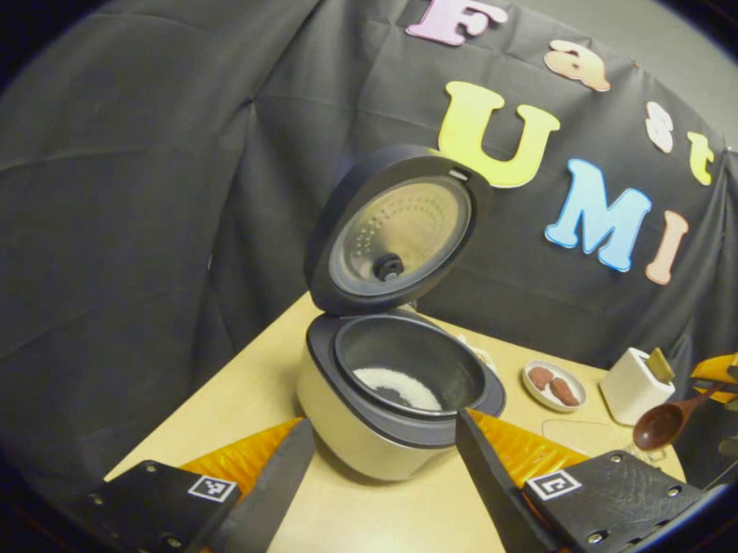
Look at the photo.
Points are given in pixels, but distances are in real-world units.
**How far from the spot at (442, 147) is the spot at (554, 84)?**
It comes to 489 mm.

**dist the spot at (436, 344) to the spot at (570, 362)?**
Around 736 mm.

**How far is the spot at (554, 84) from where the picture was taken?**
608 mm, roughly.

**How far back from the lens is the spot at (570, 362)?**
About 831 mm from the camera.

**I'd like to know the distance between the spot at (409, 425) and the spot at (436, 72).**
I'd say 956 mm.

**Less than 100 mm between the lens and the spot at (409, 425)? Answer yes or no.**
No.

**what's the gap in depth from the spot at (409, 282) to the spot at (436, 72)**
That's about 178 mm.

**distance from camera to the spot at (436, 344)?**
Looks like 464 mm.

